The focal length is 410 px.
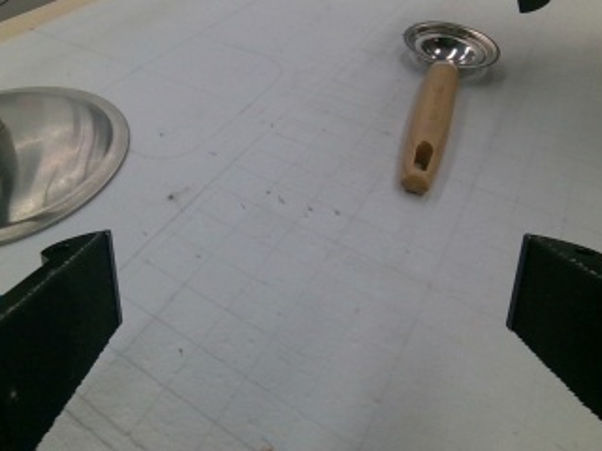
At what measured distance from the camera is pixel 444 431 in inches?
5.80

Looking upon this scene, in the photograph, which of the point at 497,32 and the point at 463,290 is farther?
the point at 497,32

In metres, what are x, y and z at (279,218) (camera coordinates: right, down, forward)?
(-0.012, -0.003, 0.213)

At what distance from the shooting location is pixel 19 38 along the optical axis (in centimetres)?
33.2

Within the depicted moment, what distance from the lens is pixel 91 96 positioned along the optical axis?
0.887 feet

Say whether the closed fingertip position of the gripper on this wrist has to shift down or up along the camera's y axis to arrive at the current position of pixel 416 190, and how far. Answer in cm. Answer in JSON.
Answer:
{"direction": "up", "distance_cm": 2.6}

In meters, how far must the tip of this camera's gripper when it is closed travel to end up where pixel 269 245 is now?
0.090

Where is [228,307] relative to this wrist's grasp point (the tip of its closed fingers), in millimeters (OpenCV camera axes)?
(-34, 29, 62)

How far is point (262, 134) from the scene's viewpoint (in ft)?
0.863

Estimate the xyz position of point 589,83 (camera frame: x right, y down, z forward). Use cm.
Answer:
(22.3, -11.0, 33.1)

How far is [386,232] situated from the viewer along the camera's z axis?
0.697ft

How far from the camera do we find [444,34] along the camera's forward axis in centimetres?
34.6

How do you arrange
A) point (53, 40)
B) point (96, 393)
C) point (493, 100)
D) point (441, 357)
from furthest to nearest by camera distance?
point (53, 40), point (493, 100), point (441, 357), point (96, 393)

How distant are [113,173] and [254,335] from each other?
0.130 metres

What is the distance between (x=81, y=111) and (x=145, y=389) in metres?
0.195

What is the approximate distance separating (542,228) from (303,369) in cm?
15.1

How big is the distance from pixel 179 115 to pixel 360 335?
0.193 meters

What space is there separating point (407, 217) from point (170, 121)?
0.545ft

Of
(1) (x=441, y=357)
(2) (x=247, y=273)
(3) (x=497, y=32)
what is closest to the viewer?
(1) (x=441, y=357)

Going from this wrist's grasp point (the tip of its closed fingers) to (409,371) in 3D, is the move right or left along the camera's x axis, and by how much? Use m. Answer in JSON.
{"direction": "right", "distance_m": 0.040}

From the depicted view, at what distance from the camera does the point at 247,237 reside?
203 mm

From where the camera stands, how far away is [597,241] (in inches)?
8.61

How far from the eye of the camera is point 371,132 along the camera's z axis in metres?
0.272

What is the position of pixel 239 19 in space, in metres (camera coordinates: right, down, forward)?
(-0.059, -0.197, 0.383)

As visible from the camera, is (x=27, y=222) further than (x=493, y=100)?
No

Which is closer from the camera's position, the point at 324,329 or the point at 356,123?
the point at 324,329

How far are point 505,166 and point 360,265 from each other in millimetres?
125
